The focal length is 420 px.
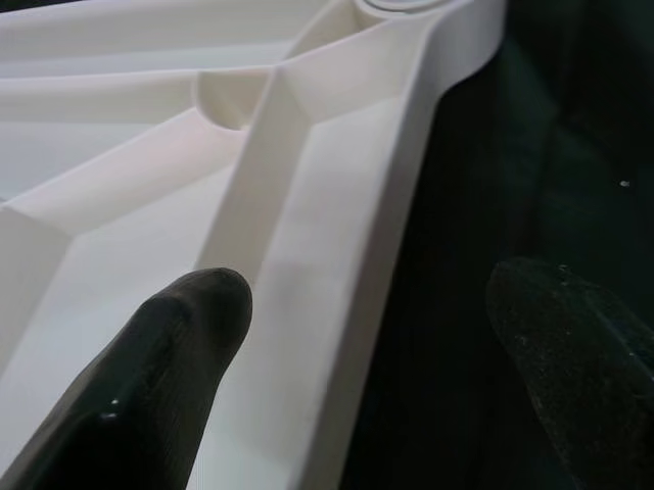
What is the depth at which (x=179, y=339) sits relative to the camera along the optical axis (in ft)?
0.21

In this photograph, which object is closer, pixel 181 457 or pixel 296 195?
pixel 181 457

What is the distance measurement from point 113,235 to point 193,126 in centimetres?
7.2

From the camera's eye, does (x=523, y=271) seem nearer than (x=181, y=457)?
No

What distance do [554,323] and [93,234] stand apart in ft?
0.70

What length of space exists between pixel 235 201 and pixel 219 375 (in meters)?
0.08

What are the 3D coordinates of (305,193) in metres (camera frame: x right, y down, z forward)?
(-0.010, -0.020, 0.166)

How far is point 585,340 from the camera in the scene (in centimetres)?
6.5

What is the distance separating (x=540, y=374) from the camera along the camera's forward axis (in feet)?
0.26

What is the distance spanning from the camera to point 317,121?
17.6 cm

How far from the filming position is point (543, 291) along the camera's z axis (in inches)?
3.05

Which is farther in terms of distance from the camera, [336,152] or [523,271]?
[336,152]

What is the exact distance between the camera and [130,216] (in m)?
0.20

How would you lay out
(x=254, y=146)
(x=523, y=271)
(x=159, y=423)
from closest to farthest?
(x=159, y=423), (x=523, y=271), (x=254, y=146)

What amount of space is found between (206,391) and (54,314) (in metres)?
0.17

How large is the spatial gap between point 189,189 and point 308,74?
0.08 meters

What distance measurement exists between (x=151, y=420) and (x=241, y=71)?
5.80 inches

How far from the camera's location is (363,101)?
167 mm

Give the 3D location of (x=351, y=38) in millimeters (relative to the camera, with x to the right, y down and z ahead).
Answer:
(8, -79, 158)

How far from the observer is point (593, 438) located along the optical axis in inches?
2.52

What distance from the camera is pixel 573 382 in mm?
68

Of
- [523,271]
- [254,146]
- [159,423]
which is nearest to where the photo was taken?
[159,423]

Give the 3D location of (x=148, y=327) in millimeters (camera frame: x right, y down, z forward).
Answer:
(-28, 13, 64)
